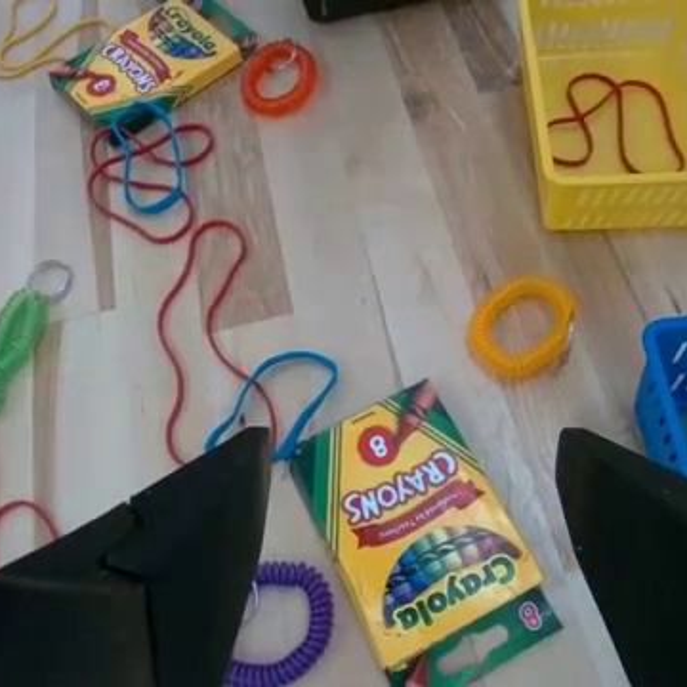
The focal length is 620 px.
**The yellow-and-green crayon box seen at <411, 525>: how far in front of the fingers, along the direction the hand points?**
Approx. 11.6 cm

